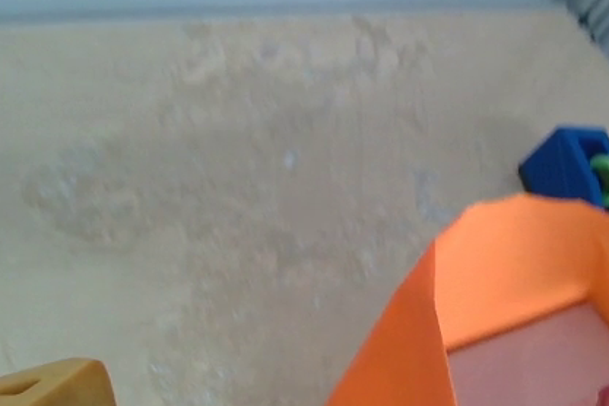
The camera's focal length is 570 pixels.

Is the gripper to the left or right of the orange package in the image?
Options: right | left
left
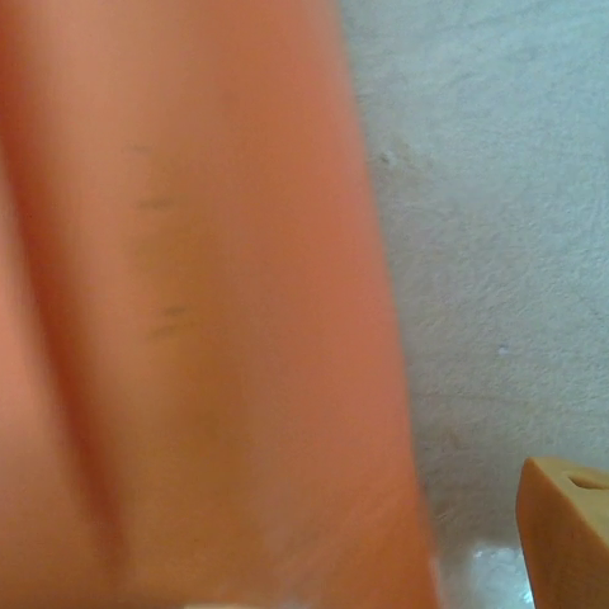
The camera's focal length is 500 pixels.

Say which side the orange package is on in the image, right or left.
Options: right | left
left
